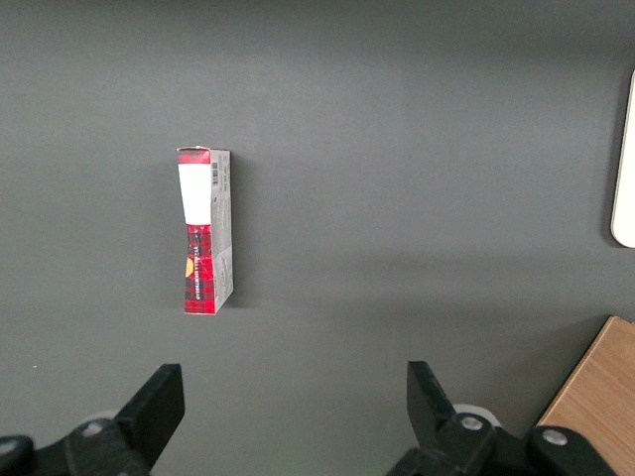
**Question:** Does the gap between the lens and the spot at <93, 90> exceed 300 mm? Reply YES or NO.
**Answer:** YES

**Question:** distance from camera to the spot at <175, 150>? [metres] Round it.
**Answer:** Roughly 0.54 m from the viewpoint.

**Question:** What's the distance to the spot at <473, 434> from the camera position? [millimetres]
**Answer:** That's 92 mm.

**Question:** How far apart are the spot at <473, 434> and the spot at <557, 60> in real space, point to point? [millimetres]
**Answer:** Estimated: 572 mm.

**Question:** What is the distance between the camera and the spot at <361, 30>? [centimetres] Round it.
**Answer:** 50 cm.

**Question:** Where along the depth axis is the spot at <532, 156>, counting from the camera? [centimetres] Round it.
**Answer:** 53 cm, roughly.

